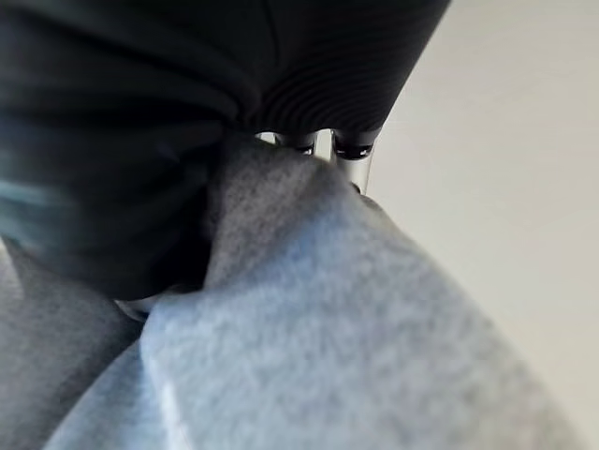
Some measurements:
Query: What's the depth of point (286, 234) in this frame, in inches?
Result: 2.9 in
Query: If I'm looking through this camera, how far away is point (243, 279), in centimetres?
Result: 7.3 cm
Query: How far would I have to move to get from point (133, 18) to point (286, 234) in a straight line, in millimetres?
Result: 49 mm
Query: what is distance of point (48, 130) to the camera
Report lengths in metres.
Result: 0.048 m
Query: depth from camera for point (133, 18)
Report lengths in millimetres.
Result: 40 mm
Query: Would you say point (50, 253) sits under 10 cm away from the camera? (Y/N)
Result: Y
